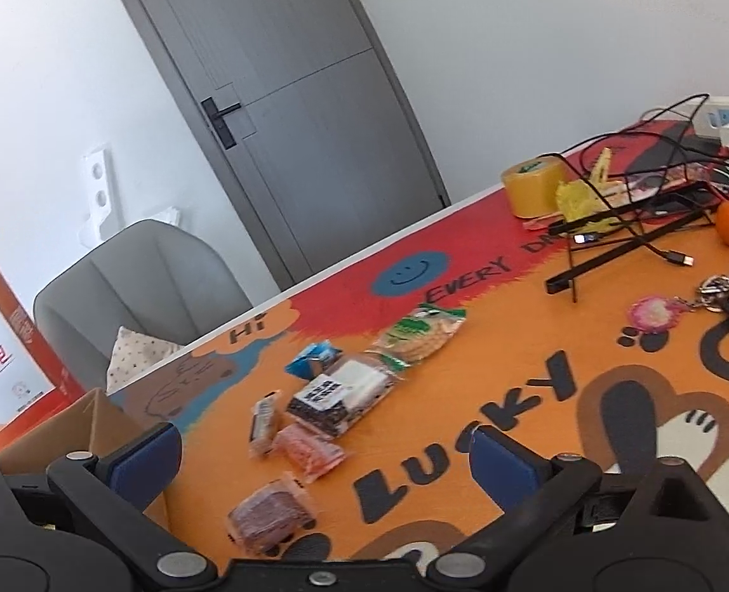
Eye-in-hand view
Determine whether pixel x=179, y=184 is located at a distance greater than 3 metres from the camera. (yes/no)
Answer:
No.
